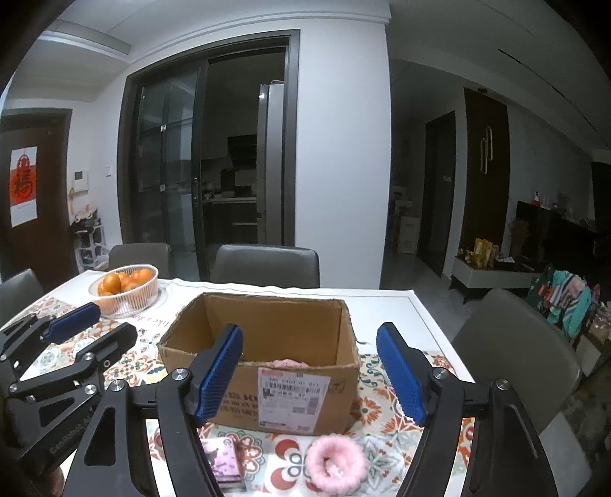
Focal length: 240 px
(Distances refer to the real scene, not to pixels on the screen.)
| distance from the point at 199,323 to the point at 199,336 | 2.1cm. |
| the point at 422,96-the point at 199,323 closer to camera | The point at 199,323. |
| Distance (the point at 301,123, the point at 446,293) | 213.3cm. |
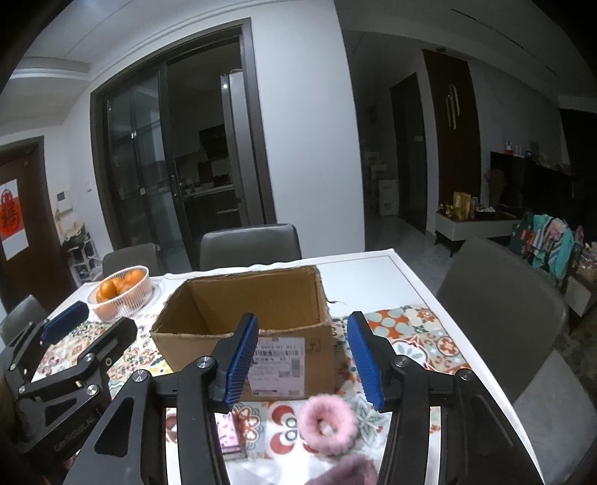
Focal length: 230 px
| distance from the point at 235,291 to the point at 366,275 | 35.7cm. |
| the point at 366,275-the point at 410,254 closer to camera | The point at 366,275. |
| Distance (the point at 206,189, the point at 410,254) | 309.9cm. |
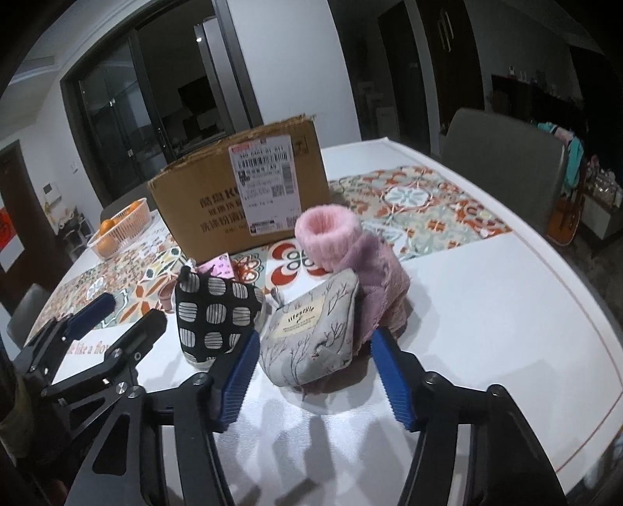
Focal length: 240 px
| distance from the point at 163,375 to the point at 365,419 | 20.3cm. |
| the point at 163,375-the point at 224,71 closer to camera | The point at 163,375. |
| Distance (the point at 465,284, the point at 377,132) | 355.5cm. |
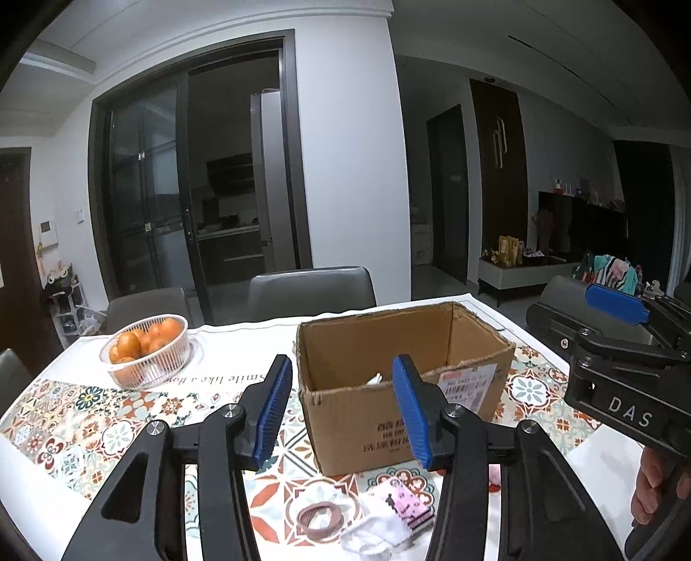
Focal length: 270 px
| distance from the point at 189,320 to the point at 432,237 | 336.9cm. |
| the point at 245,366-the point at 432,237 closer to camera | The point at 245,366. |
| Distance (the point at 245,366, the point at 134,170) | 169.0cm. |
